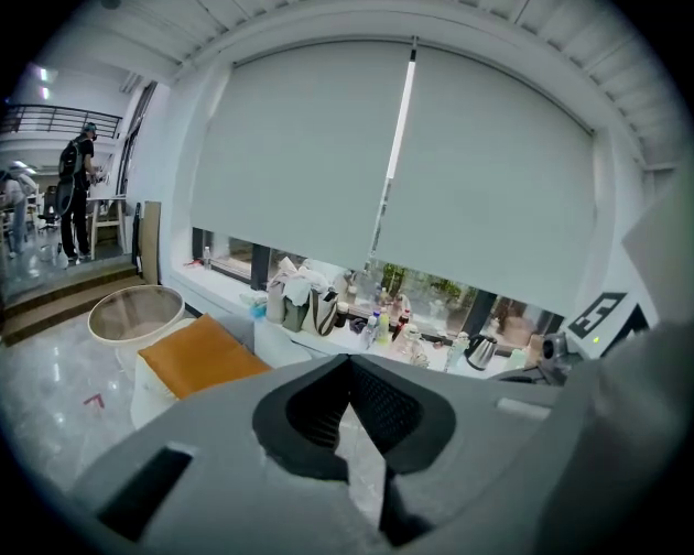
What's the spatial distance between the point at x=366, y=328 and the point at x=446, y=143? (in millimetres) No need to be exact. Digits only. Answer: 1151
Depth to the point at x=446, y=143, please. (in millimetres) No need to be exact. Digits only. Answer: 696
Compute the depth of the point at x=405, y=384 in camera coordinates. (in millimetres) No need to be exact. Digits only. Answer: 61
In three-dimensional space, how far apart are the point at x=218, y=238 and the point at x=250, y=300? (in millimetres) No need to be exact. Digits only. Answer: 1042
